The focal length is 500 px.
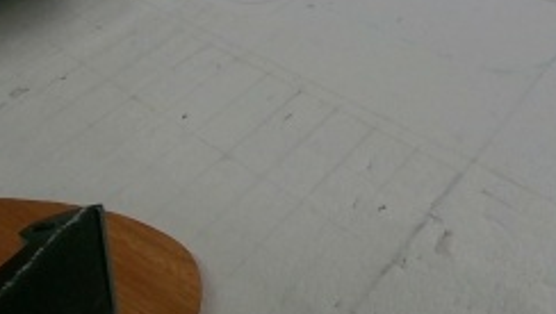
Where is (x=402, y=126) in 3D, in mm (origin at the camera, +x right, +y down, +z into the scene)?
(51, -12, 202)

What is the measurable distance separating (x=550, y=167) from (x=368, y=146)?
69 mm

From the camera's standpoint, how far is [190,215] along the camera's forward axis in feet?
0.588

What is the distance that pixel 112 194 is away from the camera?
0.619 ft

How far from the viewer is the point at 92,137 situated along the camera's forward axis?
211 mm

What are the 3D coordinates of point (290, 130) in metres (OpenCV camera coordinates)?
(0.005, -0.010, 0.205)

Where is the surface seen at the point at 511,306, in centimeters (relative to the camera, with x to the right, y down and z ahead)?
(7.2, 4.6, 14.7)

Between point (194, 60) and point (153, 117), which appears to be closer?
point (153, 117)

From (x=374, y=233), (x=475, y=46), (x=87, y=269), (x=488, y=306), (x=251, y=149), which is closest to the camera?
(x=87, y=269)

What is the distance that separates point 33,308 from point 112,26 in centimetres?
22.2

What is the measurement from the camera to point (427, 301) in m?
0.150

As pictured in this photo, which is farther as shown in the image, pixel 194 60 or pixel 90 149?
pixel 194 60

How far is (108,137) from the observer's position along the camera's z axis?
21.0 centimetres

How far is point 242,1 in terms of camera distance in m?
0.274

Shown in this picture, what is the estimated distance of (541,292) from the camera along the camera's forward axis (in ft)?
0.488

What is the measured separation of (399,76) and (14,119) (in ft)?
0.560

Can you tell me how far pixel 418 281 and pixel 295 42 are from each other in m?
0.137

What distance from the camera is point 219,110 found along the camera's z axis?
216 mm

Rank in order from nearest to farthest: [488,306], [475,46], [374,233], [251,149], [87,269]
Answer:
[87,269] → [488,306] → [374,233] → [251,149] → [475,46]

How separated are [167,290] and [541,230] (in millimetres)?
126

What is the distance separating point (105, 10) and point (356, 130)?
16.0cm

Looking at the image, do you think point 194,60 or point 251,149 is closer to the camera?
point 251,149

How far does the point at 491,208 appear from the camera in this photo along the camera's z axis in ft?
0.564
